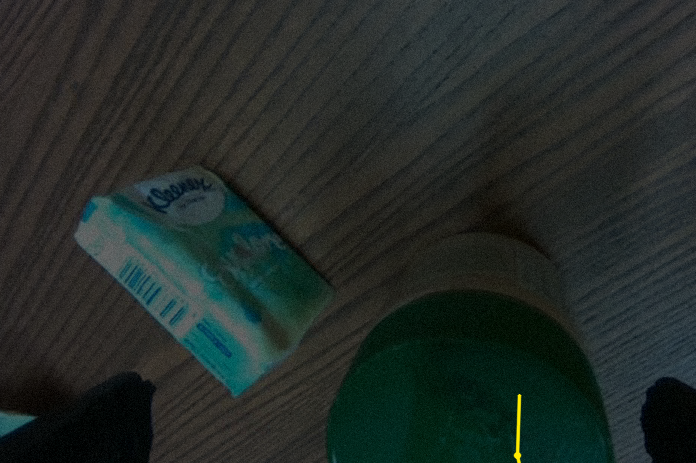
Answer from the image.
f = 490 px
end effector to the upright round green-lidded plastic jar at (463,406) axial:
0.6 centimeters
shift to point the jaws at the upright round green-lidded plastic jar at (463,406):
1.1 centimeters to the right, 0.8 centimeters down
